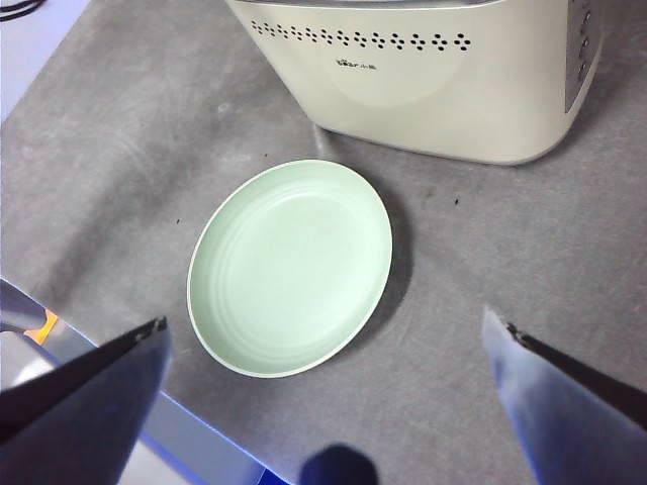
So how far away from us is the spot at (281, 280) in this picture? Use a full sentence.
Seen from the camera, the spot at (281, 280) lies at a depth of 16.1 inches.
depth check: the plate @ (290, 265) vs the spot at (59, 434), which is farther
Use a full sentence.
As for the plate @ (290, 265) and the spot at (59, 434), the farther away is the plate @ (290, 265).
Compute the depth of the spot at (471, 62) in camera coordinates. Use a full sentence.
The range from the camera to the spot at (471, 62) is 10.5 inches.
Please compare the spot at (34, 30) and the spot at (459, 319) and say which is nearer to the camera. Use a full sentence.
Of the spot at (34, 30) and the spot at (459, 319), the lower depth value goes to the spot at (459, 319).
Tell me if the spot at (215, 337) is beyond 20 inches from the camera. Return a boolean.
false
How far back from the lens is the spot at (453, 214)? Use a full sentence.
In this image, the depth of the spot at (453, 214) is roughly 14.8 inches.
